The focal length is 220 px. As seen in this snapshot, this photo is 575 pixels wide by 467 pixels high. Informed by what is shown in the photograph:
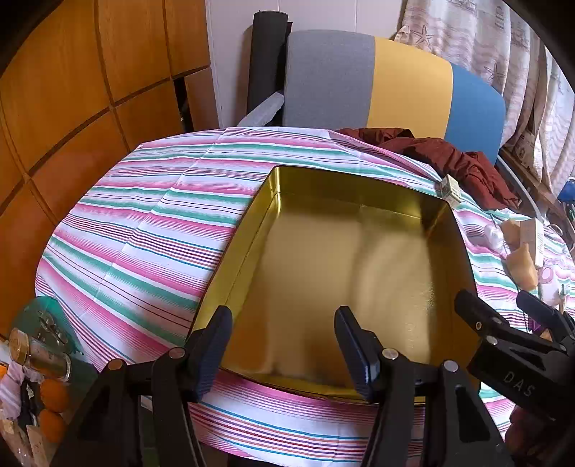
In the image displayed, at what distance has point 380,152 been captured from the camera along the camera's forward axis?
407 mm

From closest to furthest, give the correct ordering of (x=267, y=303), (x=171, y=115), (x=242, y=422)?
(x=242, y=422) → (x=267, y=303) → (x=171, y=115)

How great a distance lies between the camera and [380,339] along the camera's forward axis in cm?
20.3

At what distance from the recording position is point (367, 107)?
28.95 inches

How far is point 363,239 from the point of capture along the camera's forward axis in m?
0.282

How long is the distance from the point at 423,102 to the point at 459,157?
536 millimetres

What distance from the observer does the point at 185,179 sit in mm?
379

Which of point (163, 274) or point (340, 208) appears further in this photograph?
point (340, 208)

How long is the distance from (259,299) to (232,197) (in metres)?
0.181

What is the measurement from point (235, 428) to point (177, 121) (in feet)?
3.751

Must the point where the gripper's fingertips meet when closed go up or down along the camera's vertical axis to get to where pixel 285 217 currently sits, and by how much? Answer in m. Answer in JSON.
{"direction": "up", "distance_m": 0.081}

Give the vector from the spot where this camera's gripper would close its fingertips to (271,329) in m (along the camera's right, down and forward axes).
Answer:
(-0.011, 0.046, 0.083)

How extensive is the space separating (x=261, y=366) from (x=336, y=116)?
0.956 m

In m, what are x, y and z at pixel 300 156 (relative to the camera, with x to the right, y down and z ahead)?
(0.036, -0.188, 0.408)

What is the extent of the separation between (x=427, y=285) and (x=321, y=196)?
20.2cm

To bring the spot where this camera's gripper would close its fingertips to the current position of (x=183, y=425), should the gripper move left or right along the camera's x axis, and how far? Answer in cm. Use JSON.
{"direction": "left", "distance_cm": 2.8}

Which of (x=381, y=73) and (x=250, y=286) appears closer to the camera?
(x=250, y=286)

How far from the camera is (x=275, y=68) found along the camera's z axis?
30.32 inches

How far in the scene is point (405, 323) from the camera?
8.29 inches

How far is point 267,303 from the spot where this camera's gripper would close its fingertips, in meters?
0.105

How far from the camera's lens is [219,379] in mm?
181

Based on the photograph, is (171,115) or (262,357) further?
(171,115)

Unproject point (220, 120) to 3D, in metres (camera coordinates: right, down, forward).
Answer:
(-0.406, -0.850, 1.224)

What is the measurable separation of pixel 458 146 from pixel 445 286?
0.931m

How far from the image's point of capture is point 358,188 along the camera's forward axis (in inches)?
11.89

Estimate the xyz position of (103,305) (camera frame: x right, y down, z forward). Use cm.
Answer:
(-24.3, 7.5, 22.1)

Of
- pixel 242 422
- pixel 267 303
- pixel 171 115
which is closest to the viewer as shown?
pixel 242 422
